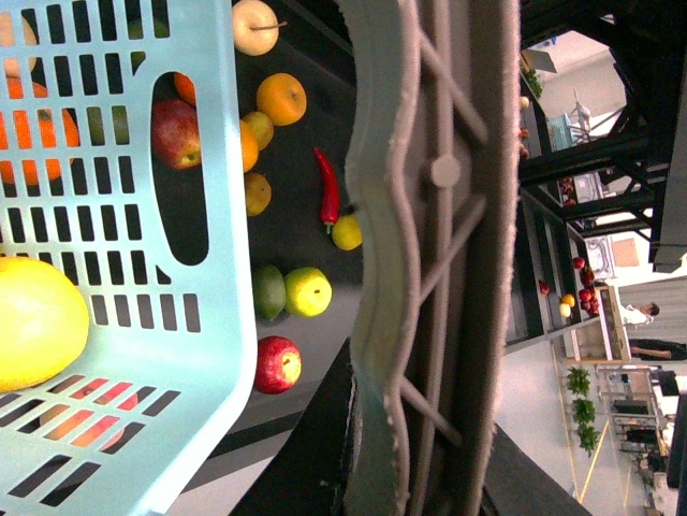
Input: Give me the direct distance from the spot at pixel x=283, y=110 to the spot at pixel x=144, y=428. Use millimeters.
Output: 570
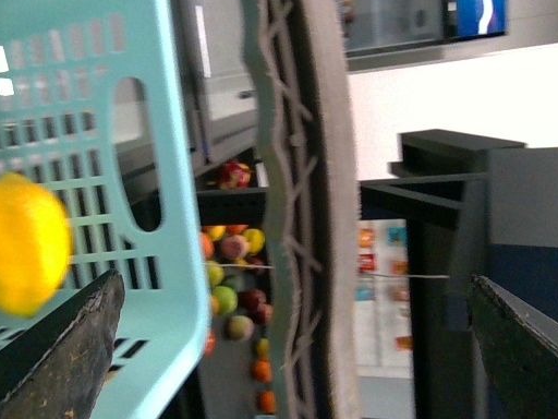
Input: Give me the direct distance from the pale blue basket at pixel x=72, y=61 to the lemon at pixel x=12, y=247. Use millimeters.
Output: 137
